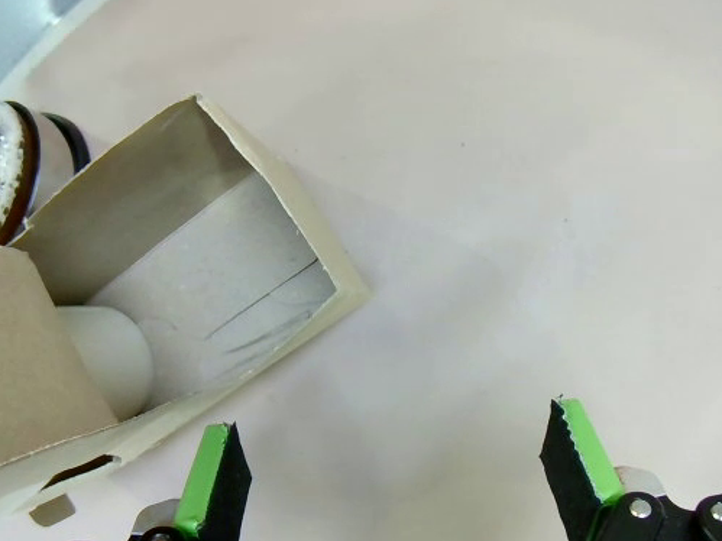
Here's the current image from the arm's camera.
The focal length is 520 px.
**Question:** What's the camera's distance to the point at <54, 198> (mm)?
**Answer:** About 169 mm.

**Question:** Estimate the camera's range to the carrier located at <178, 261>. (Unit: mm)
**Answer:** About 258 mm.

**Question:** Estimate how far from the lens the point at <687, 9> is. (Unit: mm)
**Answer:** About 231 mm.

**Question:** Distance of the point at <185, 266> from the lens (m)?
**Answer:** About 0.26 m.

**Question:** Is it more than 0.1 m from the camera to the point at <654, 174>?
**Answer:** Yes.

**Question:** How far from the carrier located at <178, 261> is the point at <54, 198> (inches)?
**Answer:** About 4 in.

